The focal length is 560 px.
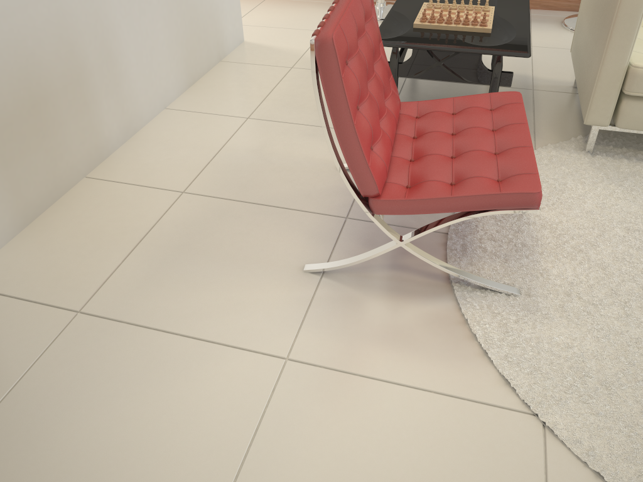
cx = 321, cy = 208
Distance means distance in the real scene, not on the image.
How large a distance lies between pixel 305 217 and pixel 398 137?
0.47 m

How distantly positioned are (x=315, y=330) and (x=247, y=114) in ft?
4.98

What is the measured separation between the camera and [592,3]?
259cm

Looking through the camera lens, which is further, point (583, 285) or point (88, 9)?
point (88, 9)

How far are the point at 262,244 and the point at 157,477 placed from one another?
88 centimetres

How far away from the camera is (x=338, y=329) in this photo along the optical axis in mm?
1682

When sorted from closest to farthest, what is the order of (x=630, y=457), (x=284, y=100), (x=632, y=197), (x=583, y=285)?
(x=630, y=457)
(x=583, y=285)
(x=632, y=197)
(x=284, y=100)

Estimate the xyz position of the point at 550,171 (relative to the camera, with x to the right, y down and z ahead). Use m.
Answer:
(0.97, -0.16, 2.36)

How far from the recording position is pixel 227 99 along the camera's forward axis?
9.96 ft

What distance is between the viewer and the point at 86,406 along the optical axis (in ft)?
4.86

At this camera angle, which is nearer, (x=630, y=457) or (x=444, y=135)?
(x=630, y=457)

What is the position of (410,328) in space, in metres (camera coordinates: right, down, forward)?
(0.27, 0.36, 1.68)

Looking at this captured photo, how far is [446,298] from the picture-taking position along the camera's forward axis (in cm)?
178

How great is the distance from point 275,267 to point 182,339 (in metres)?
0.41

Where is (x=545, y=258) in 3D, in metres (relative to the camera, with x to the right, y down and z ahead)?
(0.77, 0.17, 1.91)

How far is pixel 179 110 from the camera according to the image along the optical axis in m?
2.93

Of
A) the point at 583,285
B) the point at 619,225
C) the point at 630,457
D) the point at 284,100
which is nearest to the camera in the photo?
the point at 630,457

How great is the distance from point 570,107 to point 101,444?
2606 millimetres

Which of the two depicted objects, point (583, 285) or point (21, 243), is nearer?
point (583, 285)

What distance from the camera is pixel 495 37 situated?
2512mm

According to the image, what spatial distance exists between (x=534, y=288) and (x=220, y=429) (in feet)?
3.45

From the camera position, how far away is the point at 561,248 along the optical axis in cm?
195

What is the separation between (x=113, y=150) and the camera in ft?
8.49
